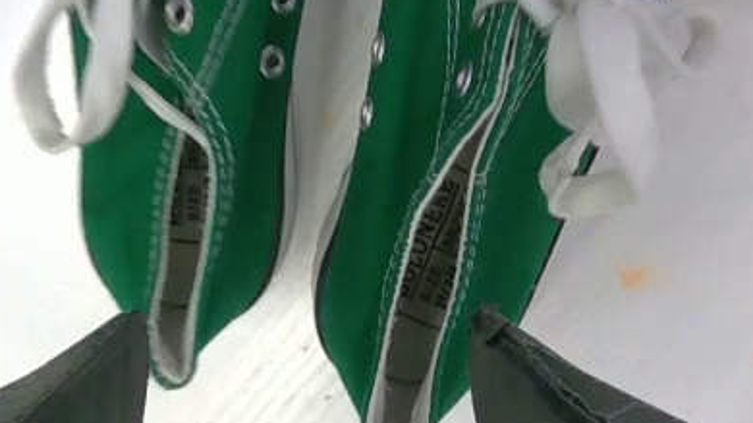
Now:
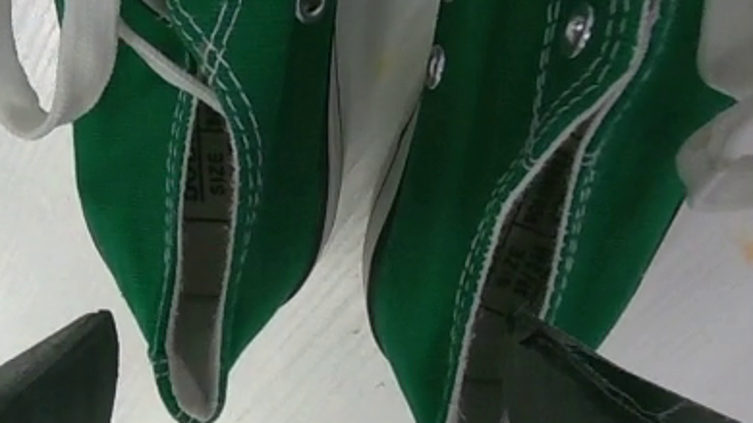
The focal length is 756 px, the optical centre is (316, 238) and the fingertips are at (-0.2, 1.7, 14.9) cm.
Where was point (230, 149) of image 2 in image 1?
[207, 169]
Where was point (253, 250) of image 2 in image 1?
[225, 247]
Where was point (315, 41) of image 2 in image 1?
[275, 92]
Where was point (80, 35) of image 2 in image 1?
[100, 73]
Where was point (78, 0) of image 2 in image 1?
[101, 48]
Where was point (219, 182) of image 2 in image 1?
[195, 210]
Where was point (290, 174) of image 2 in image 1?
[252, 196]
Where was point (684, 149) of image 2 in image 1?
[543, 167]
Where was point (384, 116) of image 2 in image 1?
[329, 165]
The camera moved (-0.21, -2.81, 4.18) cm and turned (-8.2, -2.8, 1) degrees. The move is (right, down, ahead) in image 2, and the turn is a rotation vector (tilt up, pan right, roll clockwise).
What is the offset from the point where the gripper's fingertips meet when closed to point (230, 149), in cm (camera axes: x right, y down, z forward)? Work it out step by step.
In image 1: (207, 169)
Lens distortion: small
With the camera's turn undone = (207, 169) rotated by (8.2, 2.8, -1) degrees = (240, 60)
Disparity in y = 60 - 149 = -89 px
Pixels from centre = 60 - 238 = -178 px
Depth = (focal length · move down - pixels from centre · move ahead) / disparity = (756 · (-2.81) - (-178) · 4.18) / (-89) = (-2124.36 - (-744.04)) / (-89) = -1380.32 / (-89) = 15.5 cm
Right of the camera = (x - centre x) · depth / focal length = (230 - 316) · 15.5 / 756 = -1.8 cm
Down from the camera = (y - centre y) · depth / focal length = (149 - 238) · 15.5 / 756 = -1.8 cm
Offset = (right, down, depth) - fingertips = (-1.8, -1.8, 15.5) - (-0.2, 1.7, 14.9) = (-1.6, -3.5, 0.6) cm
Between the fingers? no
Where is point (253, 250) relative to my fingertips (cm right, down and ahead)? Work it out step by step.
In image 1: (225, 247)
Lens distortion: small
With the camera's turn undone = (225, 247) rotated by (8.2, 2.8, -1) degrees = (261, 140)
Disparity in y = 140 - 250 = -110 px
Pixels from centre = 140 - 238 = -98 px
Depth = (focal length · move down - pixels from centre · move ahead) / disparity = (756 · (-2.81) - (-98) · 4.18) / (-110) = (-2124.36 - (-409.64)) / (-110) = -1714.72 / (-110) = 15.6 cm
Right of the camera = (x - centre x) · depth / focal length = (253 - 316) · 15.6 / 756 = -1.3 cm
Down from the camera = (y - centre y) · depth / focal length = (250 - 238) · 15.6 / 756 = 0.2 cm
Offset = (right, down, depth) - fingertips = (-1.3, 0.2, 15.6) - (-0.2, 1.7, 14.9) = (-1.1, -1.5, 0.7) cm
Between the fingers? maybe
